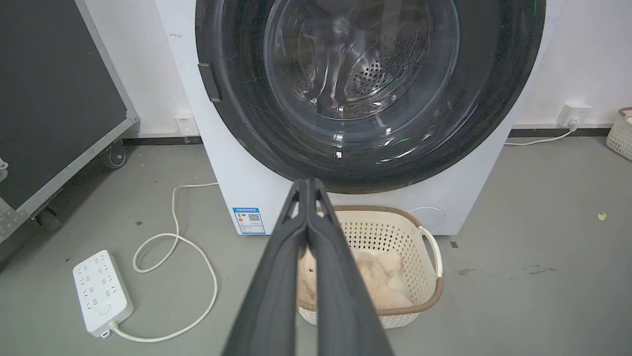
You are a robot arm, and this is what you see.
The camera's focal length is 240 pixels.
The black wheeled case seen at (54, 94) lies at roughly 746 millimetres from the camera.
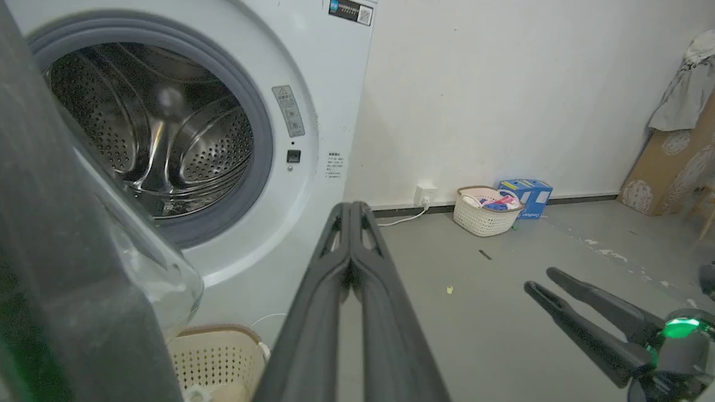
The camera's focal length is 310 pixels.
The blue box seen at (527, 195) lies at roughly 1505 millimetres from the camera.
